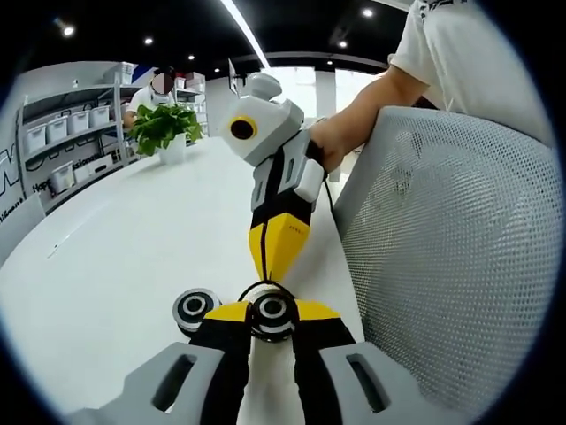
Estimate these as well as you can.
distance pixel (230, 332) and pixel (256, 147)
Report lengths in cm.
=> 16.6
what's the real distance pixel (411, 92) to pixel (234, 113)
Report lengths in cm.
=> 30.9
pixel (230, 332) further from lens than pixel (135, 133)
Write 1 for yes and 0 for no.
=> 0
What is the depth value of pixel (366, 141) in cm?
=> 25.3
checking depth order, pixel (234, 113) or pixel (411, 92) nearer the camera?
=> pixel (234, 113)
What's the 3D distance pixel (433, 160) to pixel (366, 141) in cm?
=> 13.4
I want to know how far pixel (256, 147) is from the camera. Report lengths in cm.
=> 18.3
Estimate how far from the lens pixel (433, 160) is. Report lengths in cm.
=> 13.5
